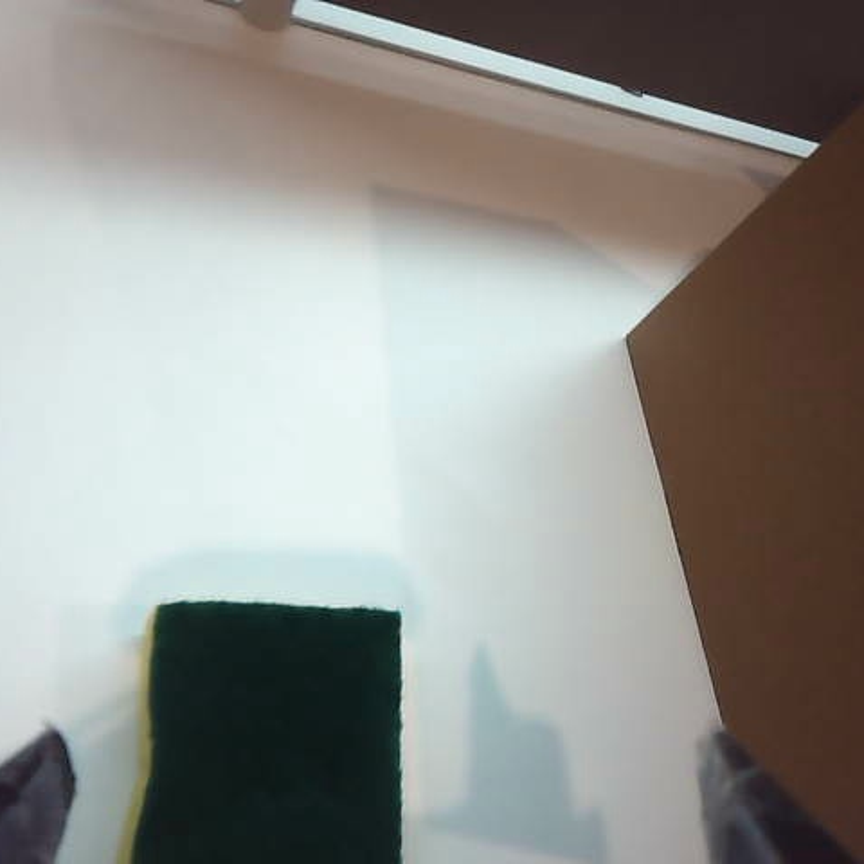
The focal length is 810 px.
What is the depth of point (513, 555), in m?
0.305
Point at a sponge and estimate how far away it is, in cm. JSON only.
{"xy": [274, 701], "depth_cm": 21.8}
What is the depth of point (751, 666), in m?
0.296
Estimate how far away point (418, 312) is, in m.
0.340
